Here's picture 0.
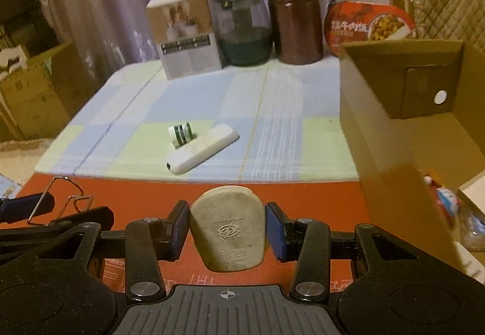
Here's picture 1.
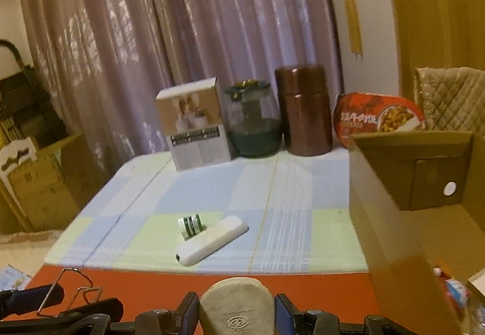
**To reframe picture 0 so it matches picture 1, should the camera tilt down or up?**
up

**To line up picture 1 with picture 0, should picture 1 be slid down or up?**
up

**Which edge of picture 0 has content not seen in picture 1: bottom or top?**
bottom

